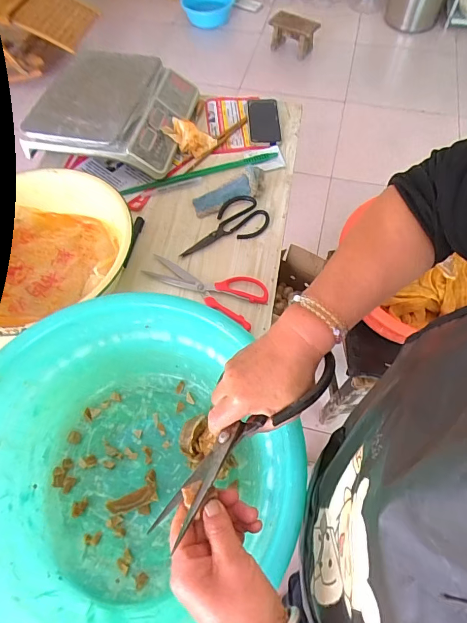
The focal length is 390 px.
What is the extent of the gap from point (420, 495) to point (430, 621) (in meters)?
0.055

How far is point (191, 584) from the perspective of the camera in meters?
0.284

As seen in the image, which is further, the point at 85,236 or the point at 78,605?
the point at 85,236

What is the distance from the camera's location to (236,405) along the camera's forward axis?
350mm

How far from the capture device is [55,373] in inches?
22.40

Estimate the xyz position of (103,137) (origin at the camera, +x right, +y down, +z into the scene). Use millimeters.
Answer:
(-267, -357, 798)

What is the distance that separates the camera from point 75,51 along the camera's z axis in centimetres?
200.0

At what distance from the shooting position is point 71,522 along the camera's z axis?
55.5cm

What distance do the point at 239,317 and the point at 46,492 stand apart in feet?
1.314

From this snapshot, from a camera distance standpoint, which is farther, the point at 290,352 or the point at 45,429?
the point at 45,429

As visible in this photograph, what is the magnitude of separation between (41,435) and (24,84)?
2.178 meters

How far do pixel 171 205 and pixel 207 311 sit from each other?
0.398 meters

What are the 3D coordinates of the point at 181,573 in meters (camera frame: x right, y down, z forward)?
(-0.038, 0.195, 0.289)

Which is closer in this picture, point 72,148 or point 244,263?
point 244,263

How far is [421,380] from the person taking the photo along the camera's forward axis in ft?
0.795

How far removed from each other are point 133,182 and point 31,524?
0.677 metres

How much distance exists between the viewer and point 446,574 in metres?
0.172

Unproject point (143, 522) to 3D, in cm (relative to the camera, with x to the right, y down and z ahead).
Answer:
(-12.8, 29.9, 55.1)

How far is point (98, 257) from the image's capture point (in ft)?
2.405

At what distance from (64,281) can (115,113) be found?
39.6 cm

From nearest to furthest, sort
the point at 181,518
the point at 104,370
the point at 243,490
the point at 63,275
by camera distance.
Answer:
the point at 181,518 → the point at 243,490 → the point at 104,370 → the point at 63,275

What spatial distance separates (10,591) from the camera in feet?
1.434

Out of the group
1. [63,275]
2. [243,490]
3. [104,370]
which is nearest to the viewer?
[243,490]
